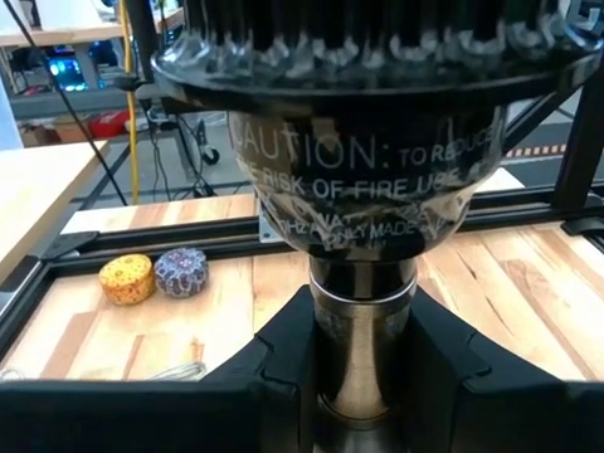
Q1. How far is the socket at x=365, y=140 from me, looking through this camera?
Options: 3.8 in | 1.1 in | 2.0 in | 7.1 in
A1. 2.0 in

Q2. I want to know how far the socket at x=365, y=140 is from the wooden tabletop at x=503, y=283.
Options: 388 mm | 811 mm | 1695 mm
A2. 388 mm

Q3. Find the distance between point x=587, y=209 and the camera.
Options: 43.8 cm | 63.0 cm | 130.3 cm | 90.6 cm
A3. 43.8 cm

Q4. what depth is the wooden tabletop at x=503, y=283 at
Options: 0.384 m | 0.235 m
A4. 0.384 m

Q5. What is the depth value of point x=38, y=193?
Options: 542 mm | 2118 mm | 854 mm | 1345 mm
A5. 542 mm

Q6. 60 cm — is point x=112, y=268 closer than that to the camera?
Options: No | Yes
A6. Yes

